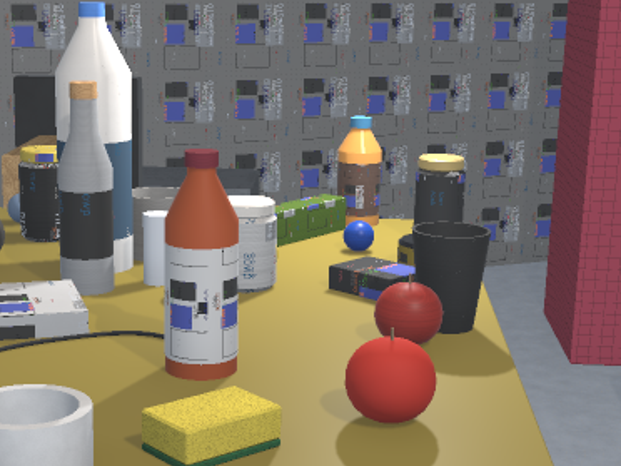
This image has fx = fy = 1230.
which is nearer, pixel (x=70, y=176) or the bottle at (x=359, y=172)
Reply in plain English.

Pixel (x=70, y=176) is closest.

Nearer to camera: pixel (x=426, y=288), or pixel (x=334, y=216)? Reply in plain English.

Pretty sure it's pixel (x=426, y=288).

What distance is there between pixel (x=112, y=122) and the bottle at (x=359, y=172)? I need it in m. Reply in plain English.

It's about 0.43 metres.

